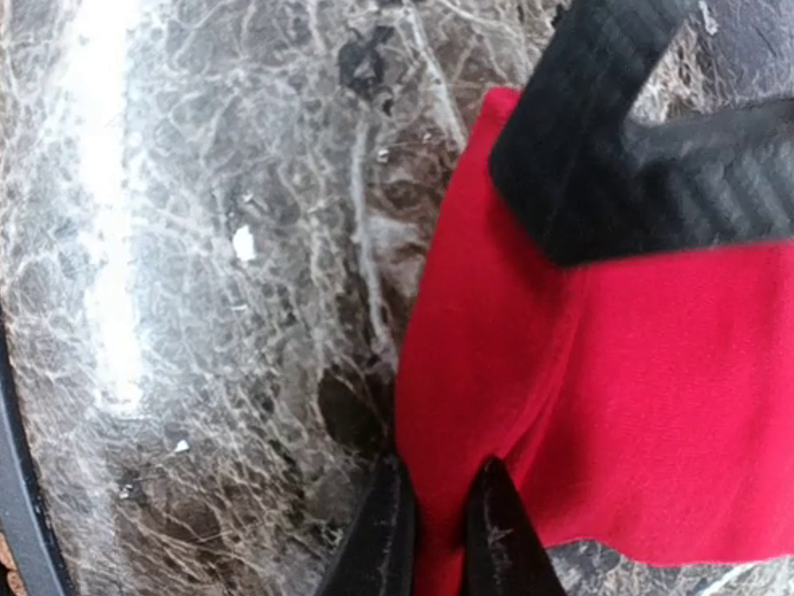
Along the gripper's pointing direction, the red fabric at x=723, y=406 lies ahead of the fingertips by 26 millimeters.
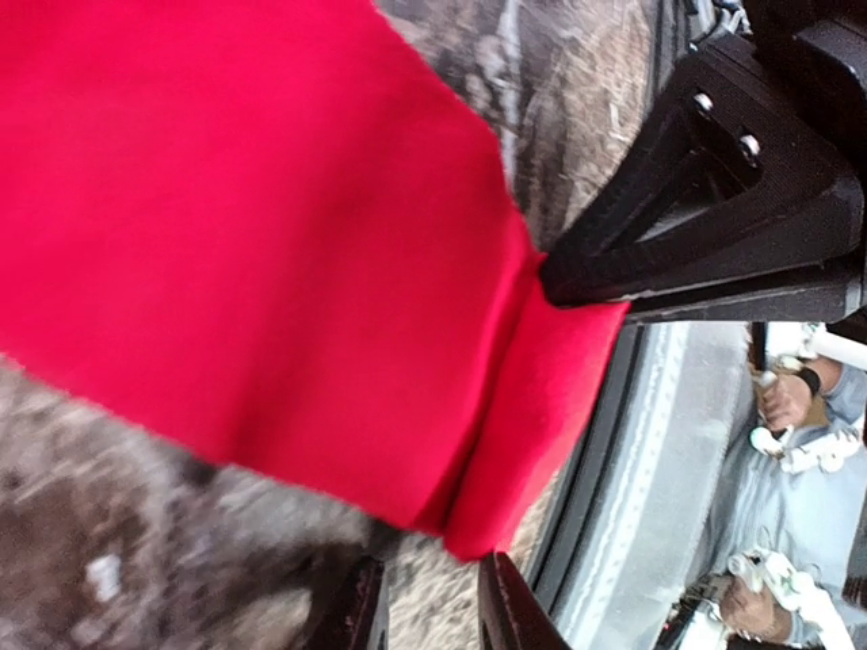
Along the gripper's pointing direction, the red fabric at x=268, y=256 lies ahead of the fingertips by 5 millimeters.
